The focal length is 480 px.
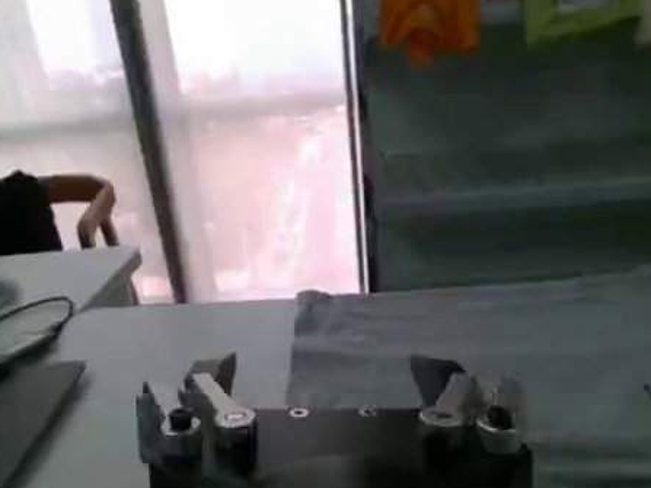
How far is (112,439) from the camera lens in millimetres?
335

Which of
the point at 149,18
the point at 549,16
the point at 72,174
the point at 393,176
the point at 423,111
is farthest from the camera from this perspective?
the point at 72,174

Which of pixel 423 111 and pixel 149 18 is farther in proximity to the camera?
pixel 149 18

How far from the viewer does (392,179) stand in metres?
1.17

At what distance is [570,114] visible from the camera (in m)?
1.31

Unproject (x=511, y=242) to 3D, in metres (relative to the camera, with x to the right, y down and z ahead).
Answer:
(0.533, -0.004, 1.413)

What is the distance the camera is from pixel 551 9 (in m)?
0.89

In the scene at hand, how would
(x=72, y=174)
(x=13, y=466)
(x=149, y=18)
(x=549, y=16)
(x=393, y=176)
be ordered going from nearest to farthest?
(x=13, y=466) < (x=549, y=16) < (x=393, y=176) < (x=149, y=18) < (x=72, y=174)

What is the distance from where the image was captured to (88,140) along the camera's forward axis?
1.62 m

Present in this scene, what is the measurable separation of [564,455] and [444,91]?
1.15 metres

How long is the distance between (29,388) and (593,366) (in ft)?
1.47

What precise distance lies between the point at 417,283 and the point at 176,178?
2.883 feet

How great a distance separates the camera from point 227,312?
1.644ft

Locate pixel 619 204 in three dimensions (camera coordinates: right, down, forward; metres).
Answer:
(0.806, -0.108, 1.366)

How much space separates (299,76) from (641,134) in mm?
960

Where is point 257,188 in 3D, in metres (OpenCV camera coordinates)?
(-0.235, -0.188, 1.628)

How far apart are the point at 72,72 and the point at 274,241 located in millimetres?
881

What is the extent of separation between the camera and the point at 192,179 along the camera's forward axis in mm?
1635

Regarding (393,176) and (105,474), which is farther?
(393,176)

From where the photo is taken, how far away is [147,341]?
0.46 m

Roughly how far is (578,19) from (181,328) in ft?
2.87

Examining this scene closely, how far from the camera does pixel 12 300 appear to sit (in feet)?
1.85

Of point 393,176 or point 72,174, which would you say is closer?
point 393,176
